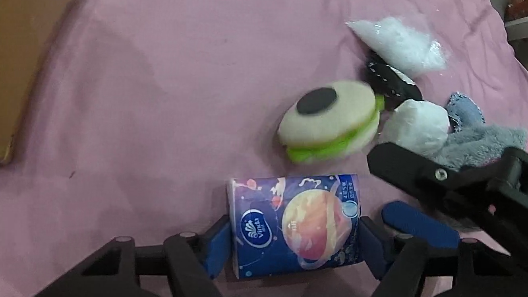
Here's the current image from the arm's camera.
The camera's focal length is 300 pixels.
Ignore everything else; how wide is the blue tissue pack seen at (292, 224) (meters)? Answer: 0.061 meters
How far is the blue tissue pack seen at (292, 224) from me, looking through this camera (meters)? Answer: 0.136 meters
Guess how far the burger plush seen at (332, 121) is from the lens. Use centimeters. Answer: 15.3 centimeters
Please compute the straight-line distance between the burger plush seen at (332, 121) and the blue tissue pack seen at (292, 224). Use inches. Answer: 2.2 inches
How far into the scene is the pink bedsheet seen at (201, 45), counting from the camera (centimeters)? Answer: 16.4 centimeters
